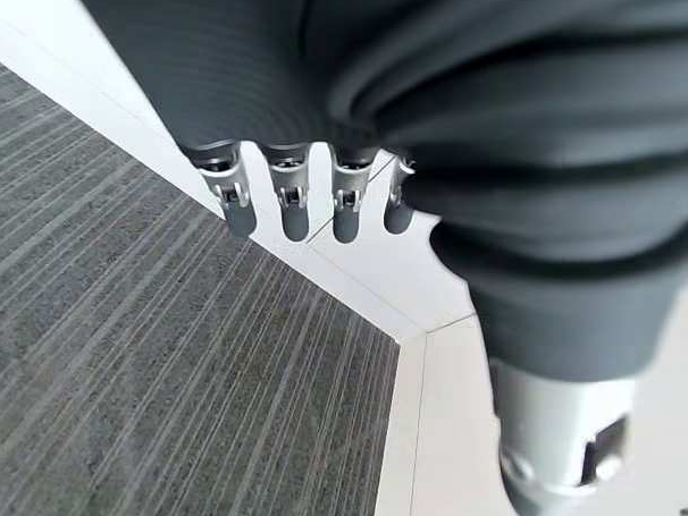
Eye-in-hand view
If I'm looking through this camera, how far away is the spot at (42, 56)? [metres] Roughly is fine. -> ~0.61 meters.
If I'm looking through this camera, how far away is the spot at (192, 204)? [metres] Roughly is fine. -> ~0.71 meters.
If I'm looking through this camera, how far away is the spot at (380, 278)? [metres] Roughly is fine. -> ~0.76 meters.
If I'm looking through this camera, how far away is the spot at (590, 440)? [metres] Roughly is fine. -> ~0.06 meters.
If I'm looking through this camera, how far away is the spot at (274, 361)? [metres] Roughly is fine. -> ~0.66 meters.
